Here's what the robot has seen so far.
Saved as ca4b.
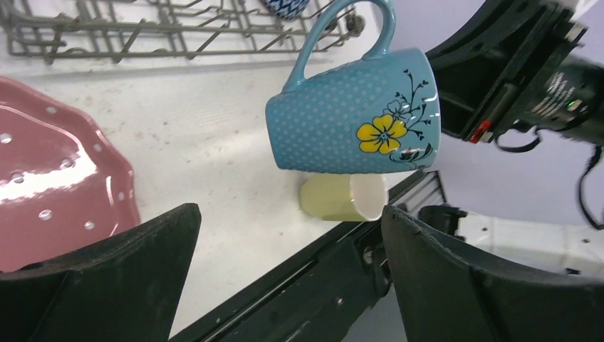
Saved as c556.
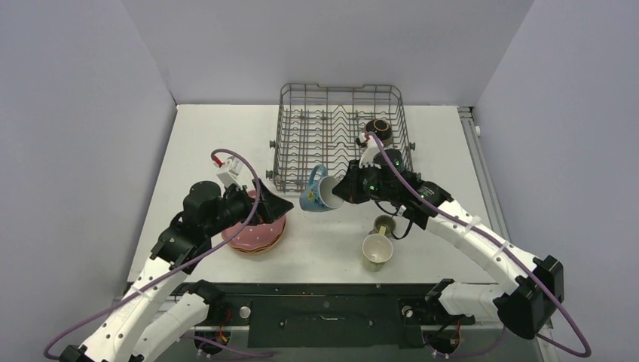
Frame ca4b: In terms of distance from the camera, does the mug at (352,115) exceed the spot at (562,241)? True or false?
false

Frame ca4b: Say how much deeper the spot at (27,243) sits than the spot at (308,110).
about 3.3 cm

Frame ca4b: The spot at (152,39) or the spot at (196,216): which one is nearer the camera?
the spot at (196,216)

